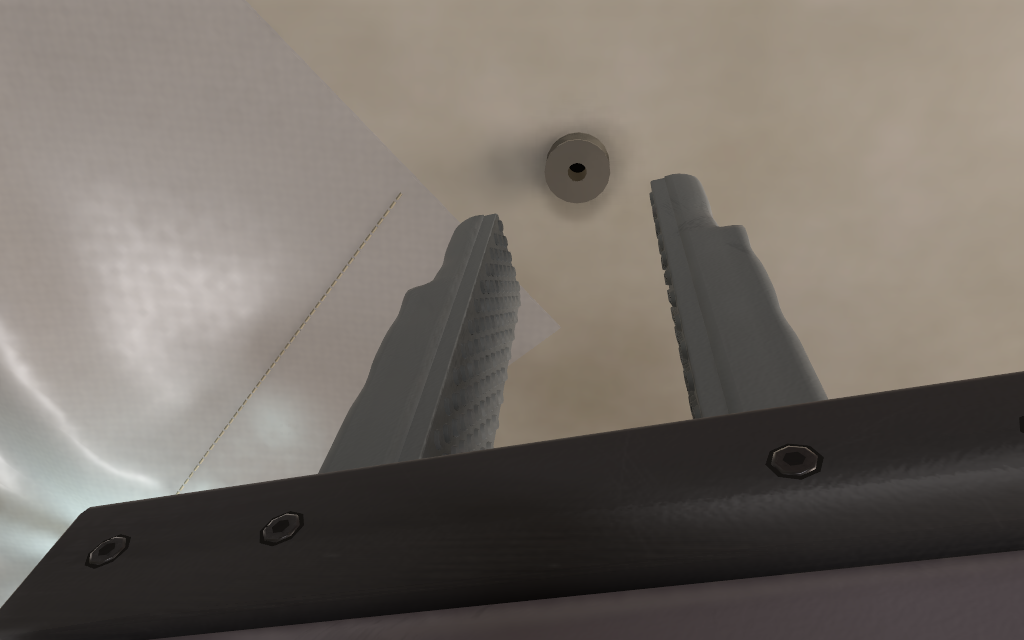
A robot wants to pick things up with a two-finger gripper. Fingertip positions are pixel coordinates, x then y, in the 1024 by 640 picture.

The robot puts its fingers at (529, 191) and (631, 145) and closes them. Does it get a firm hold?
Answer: Yes

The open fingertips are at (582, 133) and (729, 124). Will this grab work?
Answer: No

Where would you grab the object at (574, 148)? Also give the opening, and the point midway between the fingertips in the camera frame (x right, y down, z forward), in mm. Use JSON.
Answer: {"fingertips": [[513, 163], [643, 167]], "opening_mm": 43, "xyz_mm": [22, -51, 244]}

